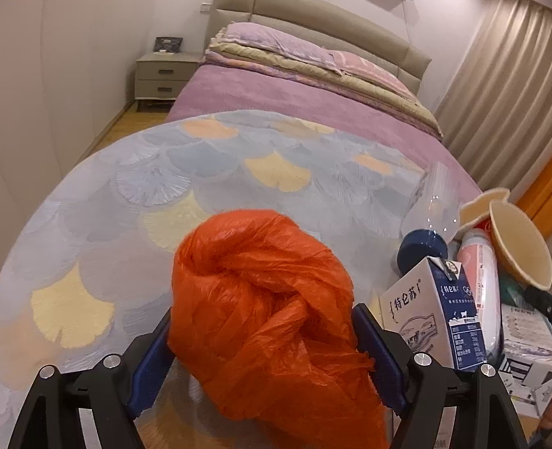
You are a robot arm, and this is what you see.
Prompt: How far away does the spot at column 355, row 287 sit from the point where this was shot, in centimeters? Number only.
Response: 16.9

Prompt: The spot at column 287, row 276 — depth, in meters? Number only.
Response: 0.096

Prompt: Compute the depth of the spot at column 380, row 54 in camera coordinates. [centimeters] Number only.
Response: 163.4

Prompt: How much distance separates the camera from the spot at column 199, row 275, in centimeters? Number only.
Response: 9.3

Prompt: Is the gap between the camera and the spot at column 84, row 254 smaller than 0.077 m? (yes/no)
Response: No

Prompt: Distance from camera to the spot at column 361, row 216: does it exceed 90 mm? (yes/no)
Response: Yes

